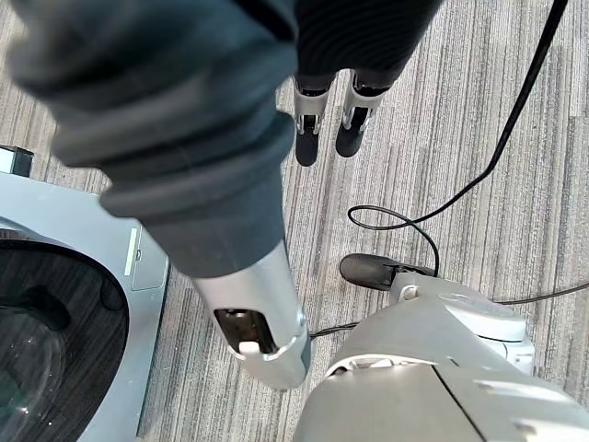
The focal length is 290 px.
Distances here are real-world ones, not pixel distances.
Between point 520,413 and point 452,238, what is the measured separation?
0.563 metres

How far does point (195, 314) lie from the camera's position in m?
0.659

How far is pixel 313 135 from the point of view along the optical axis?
17.6cm

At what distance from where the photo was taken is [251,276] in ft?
0.241

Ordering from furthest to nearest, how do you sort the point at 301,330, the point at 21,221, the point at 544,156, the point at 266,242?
the point at 544,156, the point at 21,221, the point at 301,330, the point at 266,242

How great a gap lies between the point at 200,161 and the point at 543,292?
2.369 ft

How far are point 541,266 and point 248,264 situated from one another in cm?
70.0

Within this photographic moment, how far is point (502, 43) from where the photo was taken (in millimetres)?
594

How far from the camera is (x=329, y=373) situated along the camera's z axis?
0.145 m

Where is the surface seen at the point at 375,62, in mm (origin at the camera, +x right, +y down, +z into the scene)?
(34, -61, 104)

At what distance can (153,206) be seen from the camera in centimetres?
5.9

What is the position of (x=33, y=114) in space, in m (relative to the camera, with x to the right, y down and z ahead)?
(-0.687, -0.336, 0.813)

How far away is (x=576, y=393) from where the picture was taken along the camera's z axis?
1.720 feet

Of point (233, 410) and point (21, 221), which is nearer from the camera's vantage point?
point (21, 221)

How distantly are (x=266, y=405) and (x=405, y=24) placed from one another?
68.1 cm

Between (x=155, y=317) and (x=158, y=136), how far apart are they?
0.680 metres

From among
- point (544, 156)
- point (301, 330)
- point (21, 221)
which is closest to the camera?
point (301, 330)

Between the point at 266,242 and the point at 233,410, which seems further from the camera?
the point at 233,410

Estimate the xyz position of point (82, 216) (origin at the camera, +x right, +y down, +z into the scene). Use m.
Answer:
(-0.305, -0.028, 0.453)

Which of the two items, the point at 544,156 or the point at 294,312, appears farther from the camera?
the point at 544,156

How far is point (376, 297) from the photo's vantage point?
0.594 metres

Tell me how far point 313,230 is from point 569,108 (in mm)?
556

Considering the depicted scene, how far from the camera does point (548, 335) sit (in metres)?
0.542
